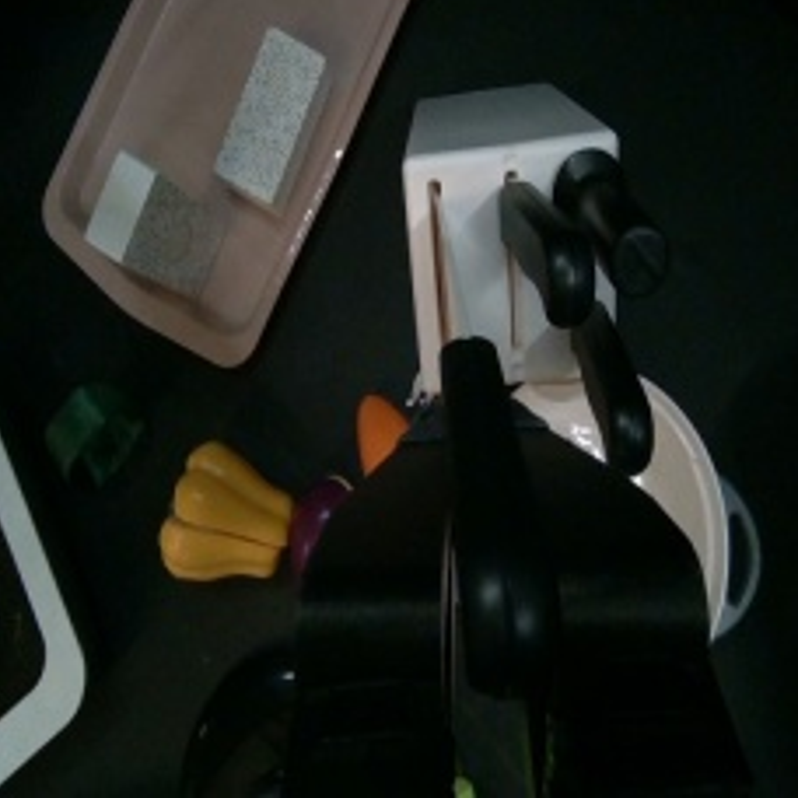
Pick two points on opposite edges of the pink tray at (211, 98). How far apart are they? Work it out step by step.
Physical size ≈ 15.7 cm
Endpoints: (109, 52), (341, 157)
Size in the image = √((341 - 109)² + (157 - 52)²) = 255 px
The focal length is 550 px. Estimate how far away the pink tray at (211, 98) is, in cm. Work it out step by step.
Depth = focal length × physical size / size in the image = 550 × 15.7 / 255 = 33.9 cm
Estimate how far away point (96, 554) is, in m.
0.311
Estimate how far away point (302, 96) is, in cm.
30.4
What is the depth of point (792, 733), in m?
0.275
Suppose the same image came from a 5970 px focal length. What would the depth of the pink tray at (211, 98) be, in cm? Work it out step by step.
Depth = focal length × physical size / size in the image = 5970 × 15.7 / 255 = 367.6 cm
